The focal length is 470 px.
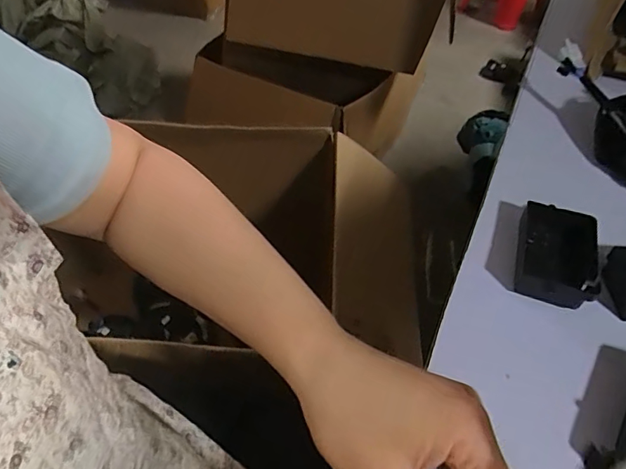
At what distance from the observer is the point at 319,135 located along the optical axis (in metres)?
0.889

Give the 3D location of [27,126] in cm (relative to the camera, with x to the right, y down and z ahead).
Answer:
(-14.6, -5.6, 23.3)

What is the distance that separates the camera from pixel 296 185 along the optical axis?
0.919m

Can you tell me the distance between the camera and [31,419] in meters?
0.194

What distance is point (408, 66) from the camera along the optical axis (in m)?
1.261

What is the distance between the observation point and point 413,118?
180.9 centimetres

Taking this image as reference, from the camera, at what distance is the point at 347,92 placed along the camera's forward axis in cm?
130.1

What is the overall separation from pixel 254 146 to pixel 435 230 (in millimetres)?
724

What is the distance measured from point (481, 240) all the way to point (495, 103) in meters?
1.636

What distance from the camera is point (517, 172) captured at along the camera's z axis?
0.487 metres

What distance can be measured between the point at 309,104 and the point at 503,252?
2.750 feet

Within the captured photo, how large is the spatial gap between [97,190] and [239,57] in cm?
111.1

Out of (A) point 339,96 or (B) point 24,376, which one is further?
(A) point 339,96

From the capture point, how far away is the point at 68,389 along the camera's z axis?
0.696ft

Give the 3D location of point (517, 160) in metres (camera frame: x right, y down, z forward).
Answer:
(0.214, -0.079, 0.499)

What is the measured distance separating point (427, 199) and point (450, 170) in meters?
0.190

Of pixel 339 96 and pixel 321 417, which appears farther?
pixel 339 96

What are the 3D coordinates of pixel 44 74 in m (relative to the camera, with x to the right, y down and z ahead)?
(-0.156, -0.093, 0.263)

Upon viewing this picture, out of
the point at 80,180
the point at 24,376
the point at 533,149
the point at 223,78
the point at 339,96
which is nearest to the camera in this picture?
the point at 24,376

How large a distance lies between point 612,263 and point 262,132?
662mm

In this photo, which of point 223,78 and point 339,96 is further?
point 339,96

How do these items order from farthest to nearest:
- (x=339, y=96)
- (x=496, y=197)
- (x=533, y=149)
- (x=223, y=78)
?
1. (x=339, y=96)
2. (x=223, y=78)
3. (x=533, y=149)
4. (x=496, y=197)

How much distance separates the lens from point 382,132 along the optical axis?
135.0 centimetres
